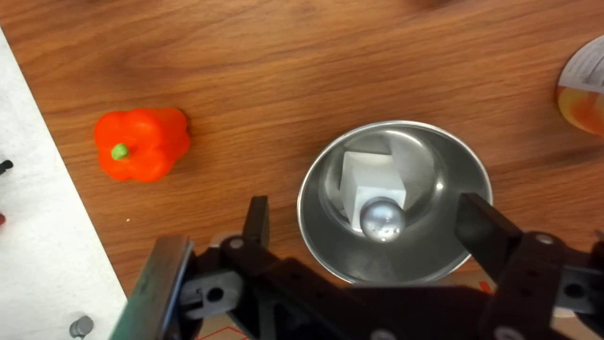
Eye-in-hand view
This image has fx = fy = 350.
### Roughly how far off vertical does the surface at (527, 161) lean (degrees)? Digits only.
90

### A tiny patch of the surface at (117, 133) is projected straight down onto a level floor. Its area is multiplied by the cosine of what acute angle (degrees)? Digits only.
27

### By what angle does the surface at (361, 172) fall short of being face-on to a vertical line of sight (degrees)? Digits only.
89

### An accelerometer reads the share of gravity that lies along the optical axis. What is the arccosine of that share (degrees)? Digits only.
21

